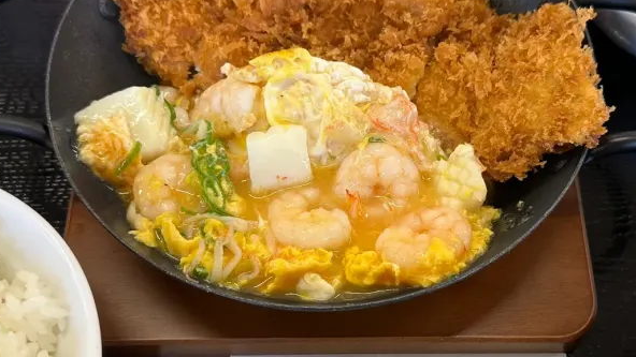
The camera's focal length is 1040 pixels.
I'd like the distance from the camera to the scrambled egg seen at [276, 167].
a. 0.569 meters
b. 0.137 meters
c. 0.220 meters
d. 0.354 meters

d

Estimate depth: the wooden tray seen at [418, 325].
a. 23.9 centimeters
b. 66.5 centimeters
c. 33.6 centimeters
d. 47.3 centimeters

c

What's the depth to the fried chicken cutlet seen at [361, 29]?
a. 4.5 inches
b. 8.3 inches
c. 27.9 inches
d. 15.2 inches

d

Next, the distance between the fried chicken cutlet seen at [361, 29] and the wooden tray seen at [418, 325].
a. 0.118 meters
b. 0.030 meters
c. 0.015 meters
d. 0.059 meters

a

